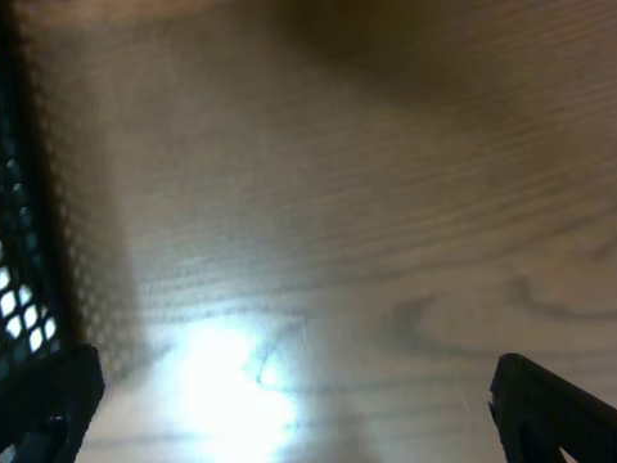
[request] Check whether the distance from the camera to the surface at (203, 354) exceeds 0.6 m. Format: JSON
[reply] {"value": false}
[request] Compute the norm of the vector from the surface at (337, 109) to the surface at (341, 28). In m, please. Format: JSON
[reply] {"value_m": 0.04}
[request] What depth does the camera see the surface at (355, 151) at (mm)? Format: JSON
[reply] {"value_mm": 238}
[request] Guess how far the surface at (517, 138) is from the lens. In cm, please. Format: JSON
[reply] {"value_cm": 24}
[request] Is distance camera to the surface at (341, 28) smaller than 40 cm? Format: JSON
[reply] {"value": true}
